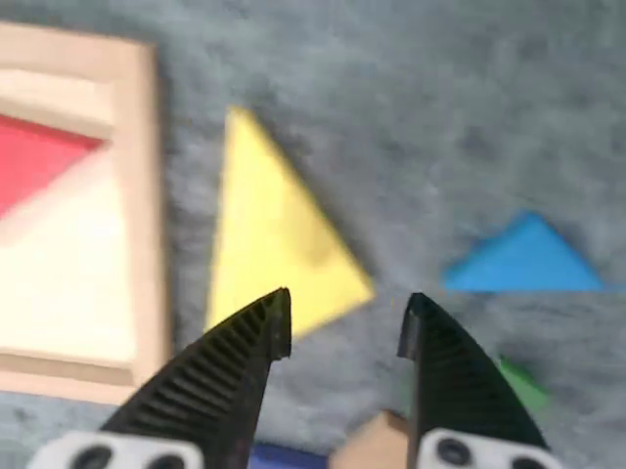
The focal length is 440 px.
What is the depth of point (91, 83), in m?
0.126
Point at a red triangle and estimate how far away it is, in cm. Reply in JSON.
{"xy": [37, 151], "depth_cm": 12.8}
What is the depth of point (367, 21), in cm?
11.8
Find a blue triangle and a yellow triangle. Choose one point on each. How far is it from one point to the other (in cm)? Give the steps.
Blue triangle: pixel (529, 258), depth ≈ 13.8 cm
Yellow triangle: pixel (277, 241), depth ≈ 14.2 cm
Gap in the image plane ≈ 7.9 cm
Depth gap = 14.2 − 13.8 = 0.4 cm
Distance = √(gap in the image plane² + depth gap²) = √(7.9² + 0.4²) = 7.9 cm
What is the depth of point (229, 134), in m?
0.132
